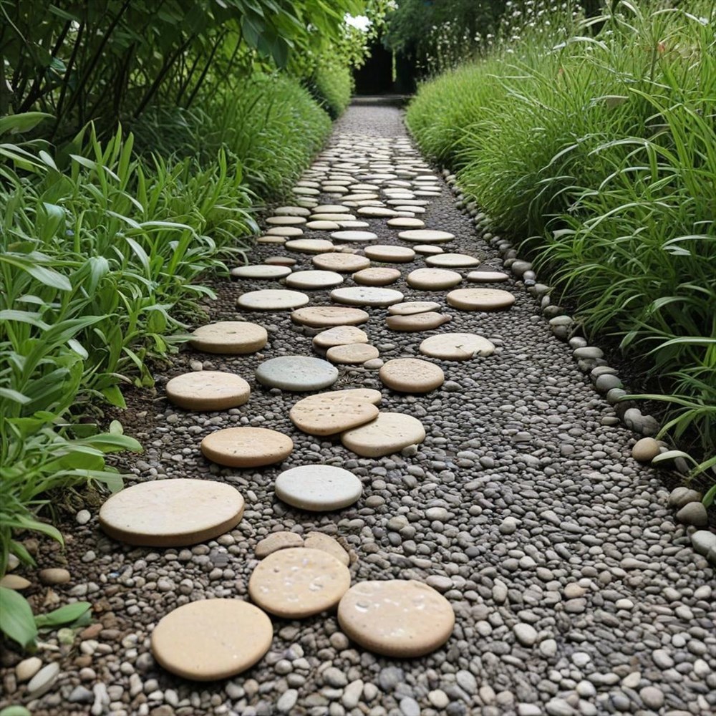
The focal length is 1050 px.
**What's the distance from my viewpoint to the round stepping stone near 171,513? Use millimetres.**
approx. 2109 millimetres

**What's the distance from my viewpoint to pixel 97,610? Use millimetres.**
approx. 1902 millimetres

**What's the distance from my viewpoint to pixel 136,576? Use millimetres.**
approx. 1985 millimetres

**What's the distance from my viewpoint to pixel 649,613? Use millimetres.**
approx. 1945 millimetres

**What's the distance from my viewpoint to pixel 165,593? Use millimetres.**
approx. 1951 millimetres

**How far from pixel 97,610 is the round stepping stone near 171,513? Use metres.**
approx. 0.271 metres

